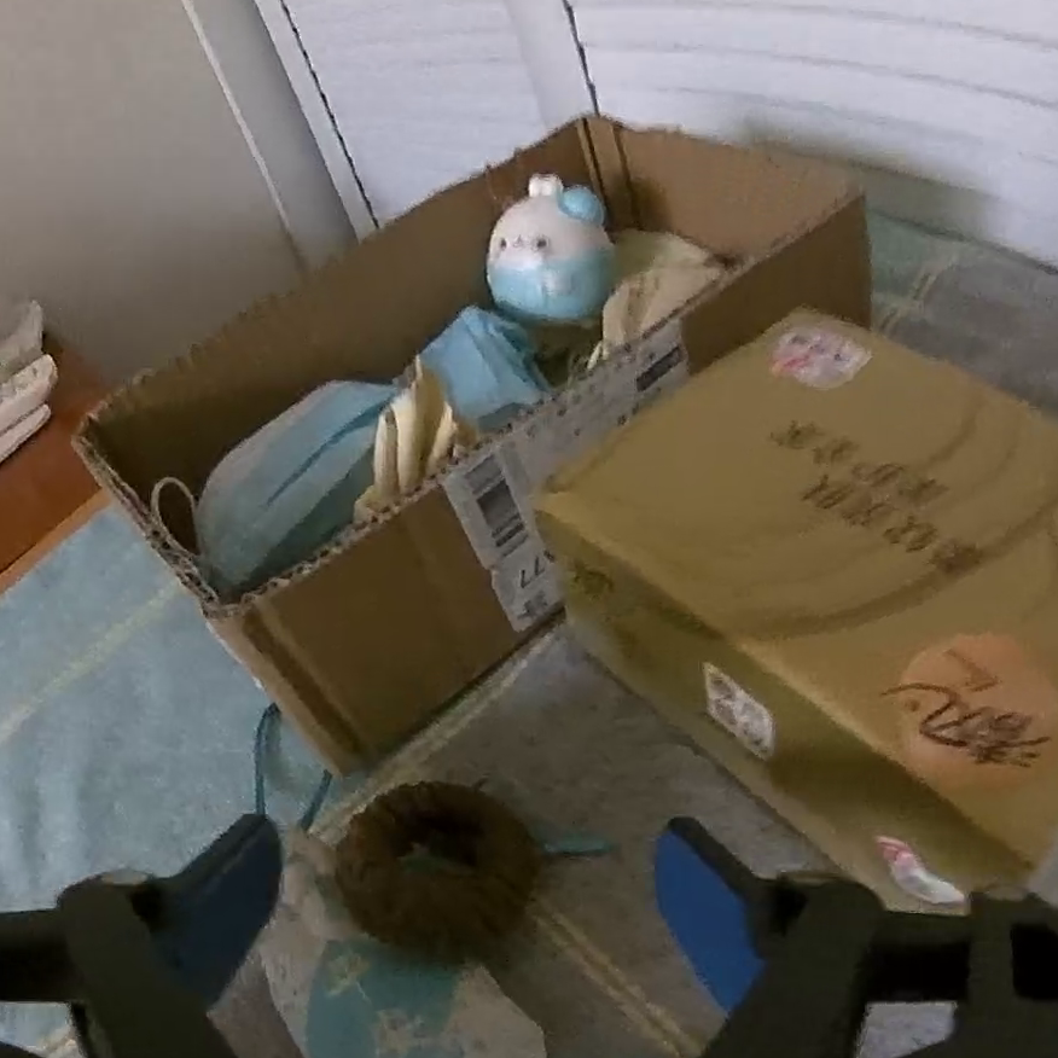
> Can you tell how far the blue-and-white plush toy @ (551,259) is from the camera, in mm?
286 mm
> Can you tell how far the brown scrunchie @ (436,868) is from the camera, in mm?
189 mm
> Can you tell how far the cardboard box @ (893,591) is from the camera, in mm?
148 mm
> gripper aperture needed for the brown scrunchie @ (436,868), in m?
0.042 m
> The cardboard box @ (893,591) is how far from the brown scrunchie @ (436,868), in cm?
10.9 cm
